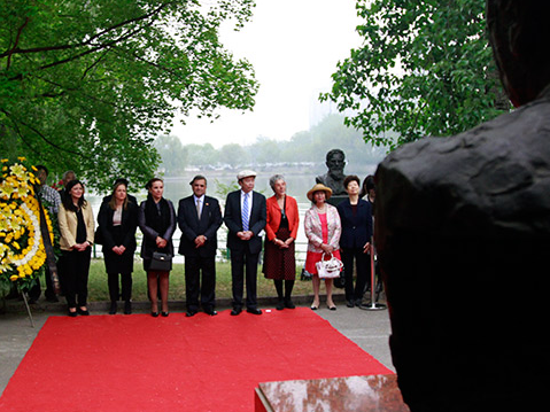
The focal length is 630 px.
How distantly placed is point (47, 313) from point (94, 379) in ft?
9.63

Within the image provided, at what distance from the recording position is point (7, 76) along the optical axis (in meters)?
6.41

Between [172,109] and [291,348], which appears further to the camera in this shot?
[172,109]

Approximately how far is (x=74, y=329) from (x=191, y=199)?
207 centimetres

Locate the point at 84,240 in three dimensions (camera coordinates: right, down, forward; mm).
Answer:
(-2303, 416, 7484)

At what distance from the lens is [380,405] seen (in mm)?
2205

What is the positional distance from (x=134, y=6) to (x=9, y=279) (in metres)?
3.45

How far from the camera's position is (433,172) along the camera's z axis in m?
1.45

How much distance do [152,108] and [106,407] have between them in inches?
180

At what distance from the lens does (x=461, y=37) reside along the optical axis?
6.81m

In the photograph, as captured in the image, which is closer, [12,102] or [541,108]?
[541,108]

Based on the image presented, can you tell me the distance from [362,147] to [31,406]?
8528 mm

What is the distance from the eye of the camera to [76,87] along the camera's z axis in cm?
749

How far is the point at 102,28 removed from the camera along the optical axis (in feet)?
23.8

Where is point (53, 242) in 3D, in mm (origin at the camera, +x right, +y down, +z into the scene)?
(-2687, 446, 7475)

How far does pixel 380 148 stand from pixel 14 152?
5212mm

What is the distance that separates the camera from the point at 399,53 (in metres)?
7.68

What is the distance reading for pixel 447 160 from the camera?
1.46 m

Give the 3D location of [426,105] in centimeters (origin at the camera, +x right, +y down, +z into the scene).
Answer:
(166, -111, 723)

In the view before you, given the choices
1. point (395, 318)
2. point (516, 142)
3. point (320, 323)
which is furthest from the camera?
point (320, 323)

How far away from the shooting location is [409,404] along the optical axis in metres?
1.92

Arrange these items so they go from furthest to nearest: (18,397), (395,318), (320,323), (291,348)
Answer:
(320,323) → (291,348) → (18,397) → (395,318)

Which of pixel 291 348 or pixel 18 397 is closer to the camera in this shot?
pixel 18 397
